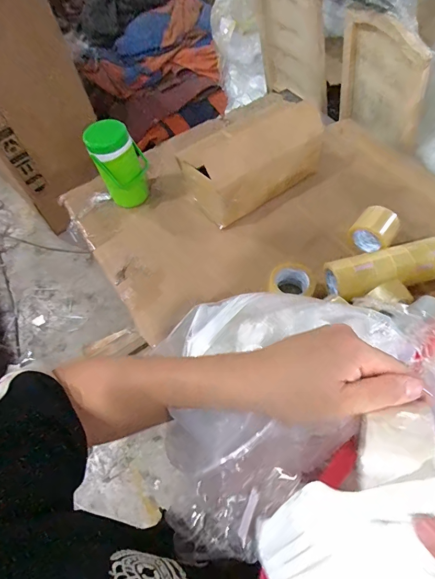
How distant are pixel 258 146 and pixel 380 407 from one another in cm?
91.4

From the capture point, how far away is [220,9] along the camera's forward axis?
2190 mm

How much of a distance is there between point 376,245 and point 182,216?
0.525 metres

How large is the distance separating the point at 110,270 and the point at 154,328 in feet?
0.694

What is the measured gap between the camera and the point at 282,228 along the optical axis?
40.53 inches

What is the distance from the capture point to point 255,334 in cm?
41.3

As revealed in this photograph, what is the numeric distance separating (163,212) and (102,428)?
74.0 centimetres

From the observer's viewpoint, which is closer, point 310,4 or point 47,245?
point 310,4

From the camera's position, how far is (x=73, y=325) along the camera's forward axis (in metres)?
1.744

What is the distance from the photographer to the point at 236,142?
99.4 centimetres

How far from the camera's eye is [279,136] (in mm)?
1062

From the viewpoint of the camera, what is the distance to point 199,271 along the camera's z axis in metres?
0.967

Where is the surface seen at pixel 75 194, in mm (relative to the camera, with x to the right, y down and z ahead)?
(-467, -314, 1203)

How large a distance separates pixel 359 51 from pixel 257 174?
653 mm

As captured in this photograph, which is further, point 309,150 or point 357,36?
point 357,36

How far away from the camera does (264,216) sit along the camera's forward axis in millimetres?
1033

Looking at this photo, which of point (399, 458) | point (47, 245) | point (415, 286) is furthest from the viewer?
point (47, 245)

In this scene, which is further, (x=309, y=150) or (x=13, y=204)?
(x=13, y=204)

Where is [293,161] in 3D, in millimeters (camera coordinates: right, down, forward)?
(229, -386, 1072)

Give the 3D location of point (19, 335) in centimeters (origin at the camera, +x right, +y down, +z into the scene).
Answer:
(-94.6, 21.8, 174.4)

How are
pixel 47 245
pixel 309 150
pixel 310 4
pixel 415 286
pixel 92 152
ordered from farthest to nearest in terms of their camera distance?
pixel 47 245 → pixel 310 4 → pixel 309 150 → pixel 92 152 → pixel 415 286

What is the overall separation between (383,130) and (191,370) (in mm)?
1359

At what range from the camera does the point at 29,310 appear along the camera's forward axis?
181.8 cm
